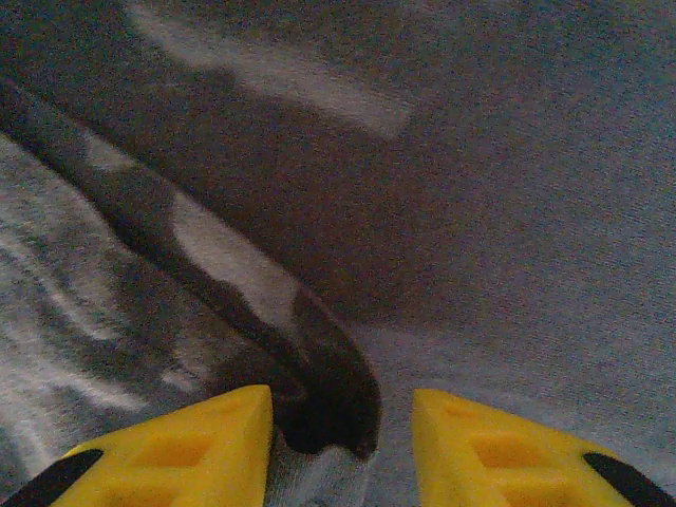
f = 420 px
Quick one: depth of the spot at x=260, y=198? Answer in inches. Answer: Roughly 4.1 inches.
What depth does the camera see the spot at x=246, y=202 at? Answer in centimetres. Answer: The camera is 10.5 centimetres from the spot at x=246, y=202.
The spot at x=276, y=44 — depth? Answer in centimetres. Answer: I'd say 9.8 centimetres.
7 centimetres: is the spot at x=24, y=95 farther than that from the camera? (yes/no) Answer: yes
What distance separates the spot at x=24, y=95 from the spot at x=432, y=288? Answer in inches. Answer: About 4.3 inches, straight-line.
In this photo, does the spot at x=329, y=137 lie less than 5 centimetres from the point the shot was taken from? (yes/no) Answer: no
